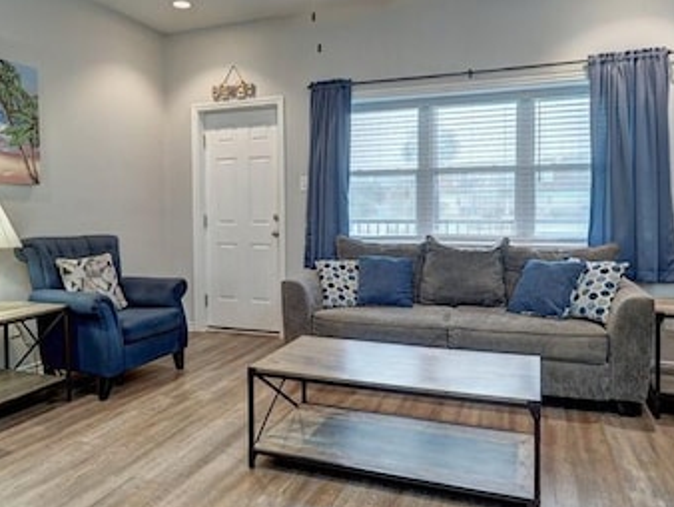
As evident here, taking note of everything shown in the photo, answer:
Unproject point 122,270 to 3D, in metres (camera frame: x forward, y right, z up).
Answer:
(4.69, -1.82, -0.13)

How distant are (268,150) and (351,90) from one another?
916 millimetres

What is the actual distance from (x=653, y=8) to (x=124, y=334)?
410 centimetres

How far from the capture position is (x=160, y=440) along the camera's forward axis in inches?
111

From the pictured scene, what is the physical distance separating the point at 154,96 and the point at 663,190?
416cm

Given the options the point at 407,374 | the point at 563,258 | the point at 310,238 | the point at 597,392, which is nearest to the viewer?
the point at 407,374

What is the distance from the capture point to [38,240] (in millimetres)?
3655

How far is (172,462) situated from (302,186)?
2698mm

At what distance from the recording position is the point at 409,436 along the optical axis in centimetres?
273

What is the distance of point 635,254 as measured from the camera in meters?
3.89

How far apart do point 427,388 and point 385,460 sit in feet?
1.37

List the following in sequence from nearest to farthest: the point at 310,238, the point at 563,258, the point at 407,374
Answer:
the point at 407,374
the point at 563,258
the point at 310,238

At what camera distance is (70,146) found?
4092 mm

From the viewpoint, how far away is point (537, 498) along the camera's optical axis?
215 cm

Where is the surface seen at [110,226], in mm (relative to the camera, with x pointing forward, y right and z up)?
(4521, -1862, 230)

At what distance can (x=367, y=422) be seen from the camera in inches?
114

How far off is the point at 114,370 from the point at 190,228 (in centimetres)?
205

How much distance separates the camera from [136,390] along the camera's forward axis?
358 centimetres

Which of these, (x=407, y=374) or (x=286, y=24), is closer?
(x=407, y=374)

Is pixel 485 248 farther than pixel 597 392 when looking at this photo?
Yes

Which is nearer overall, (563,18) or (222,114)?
(563,18)

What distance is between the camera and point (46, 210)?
3.92 meters

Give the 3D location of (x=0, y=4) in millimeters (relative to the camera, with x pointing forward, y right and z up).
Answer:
(3518, -2218, 1639)
